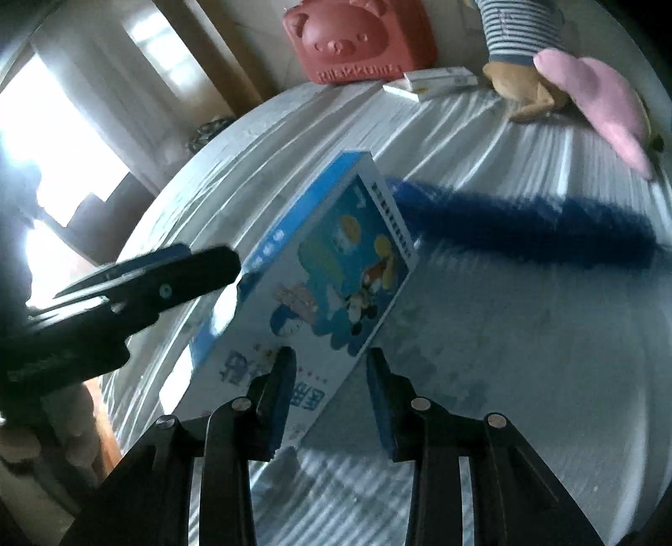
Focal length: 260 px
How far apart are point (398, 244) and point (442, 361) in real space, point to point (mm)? 87 mm
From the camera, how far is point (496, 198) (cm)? 20.1 cm
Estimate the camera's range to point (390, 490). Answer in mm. 127 mm
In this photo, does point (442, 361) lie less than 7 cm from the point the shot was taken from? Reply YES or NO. NO
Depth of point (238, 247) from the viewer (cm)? 30.7 cm
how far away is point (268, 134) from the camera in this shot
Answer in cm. 44.5 cm
